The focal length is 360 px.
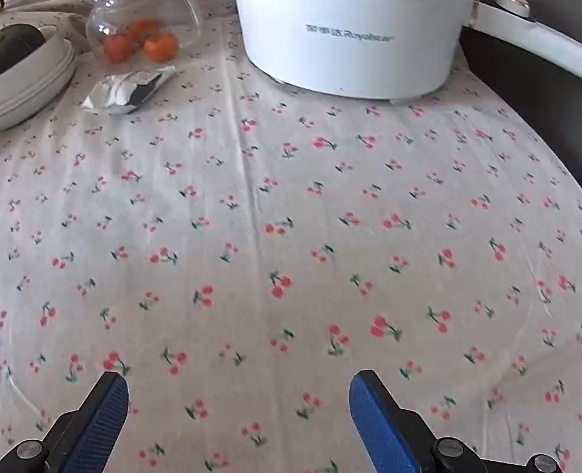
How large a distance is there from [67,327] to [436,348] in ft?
0.722

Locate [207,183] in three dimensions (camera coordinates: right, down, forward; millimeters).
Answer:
(-59, -38, 253)

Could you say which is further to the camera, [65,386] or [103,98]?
[103,98]

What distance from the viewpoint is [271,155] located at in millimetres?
268

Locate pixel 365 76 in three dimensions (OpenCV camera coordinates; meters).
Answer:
(0.064, -0.132, 0.272)

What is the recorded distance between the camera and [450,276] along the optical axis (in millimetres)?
209

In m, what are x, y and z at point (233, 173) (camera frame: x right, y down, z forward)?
(-0.041, -0.046, 0.258)

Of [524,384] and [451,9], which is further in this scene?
[451,9]

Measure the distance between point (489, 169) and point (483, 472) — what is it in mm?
261

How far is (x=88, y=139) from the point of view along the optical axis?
0.953 feet

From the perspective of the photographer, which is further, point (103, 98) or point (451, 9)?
point (103, 98)

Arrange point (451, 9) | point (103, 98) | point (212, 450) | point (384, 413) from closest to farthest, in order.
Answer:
point (384, 413) < point (212, 450) < point (451, 9) < point (103, 98)

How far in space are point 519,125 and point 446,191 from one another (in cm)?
15.5

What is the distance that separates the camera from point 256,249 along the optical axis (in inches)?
8.70

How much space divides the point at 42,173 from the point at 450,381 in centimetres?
35.4

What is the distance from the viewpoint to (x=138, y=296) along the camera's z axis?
7.94 inches

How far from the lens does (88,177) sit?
0.262 metres

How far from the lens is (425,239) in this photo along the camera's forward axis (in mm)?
225

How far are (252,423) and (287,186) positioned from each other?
0.156 m

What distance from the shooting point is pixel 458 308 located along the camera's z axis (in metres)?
0.197

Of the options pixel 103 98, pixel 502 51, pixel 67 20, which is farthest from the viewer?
pixel 502 51

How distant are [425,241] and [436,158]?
0.277 feet

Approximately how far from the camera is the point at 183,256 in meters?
0.218
